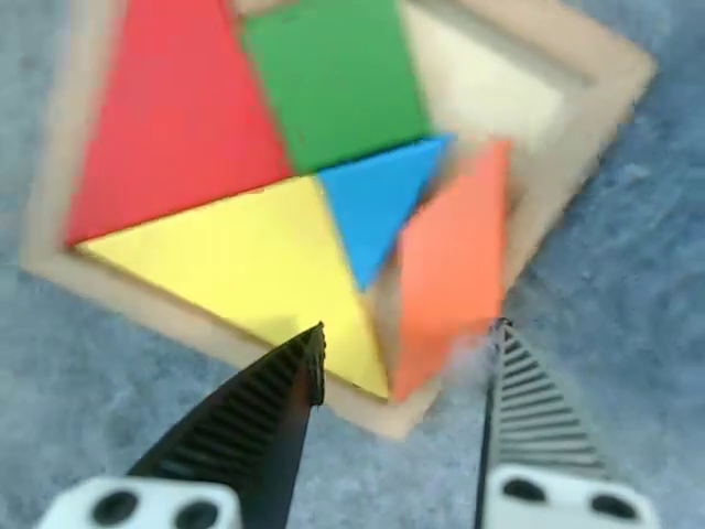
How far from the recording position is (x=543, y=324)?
0.470 feet

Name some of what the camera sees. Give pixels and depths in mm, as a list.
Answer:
- green square (336, 77): 115 mm
- yellow triangle (243, 259): 134 mm
- small blue triangle (375, 198): 124 mm
- square wooden tray (614, 87): 112 mm
- red triangle (177, 122): 122 mm

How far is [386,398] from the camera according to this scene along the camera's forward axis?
14.7cm

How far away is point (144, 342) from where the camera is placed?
0.515ft

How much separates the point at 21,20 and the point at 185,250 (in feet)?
0.230

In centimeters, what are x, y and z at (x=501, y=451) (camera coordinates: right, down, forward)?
(2.5, 3.1, 8.3)

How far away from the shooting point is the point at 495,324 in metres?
0.117

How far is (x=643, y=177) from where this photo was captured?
12.6 cm

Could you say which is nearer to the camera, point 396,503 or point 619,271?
point 619,271

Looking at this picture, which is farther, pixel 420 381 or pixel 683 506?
pixel 683 506

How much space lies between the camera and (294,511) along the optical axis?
178mm

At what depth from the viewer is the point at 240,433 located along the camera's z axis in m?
0.092

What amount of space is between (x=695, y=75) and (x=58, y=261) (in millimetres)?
171

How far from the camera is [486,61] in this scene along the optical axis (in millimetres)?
118

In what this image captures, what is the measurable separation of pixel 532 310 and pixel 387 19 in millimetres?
86

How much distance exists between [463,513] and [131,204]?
0.144 metres

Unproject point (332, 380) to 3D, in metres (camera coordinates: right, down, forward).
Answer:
(-0.006, 0.034, 0.147)
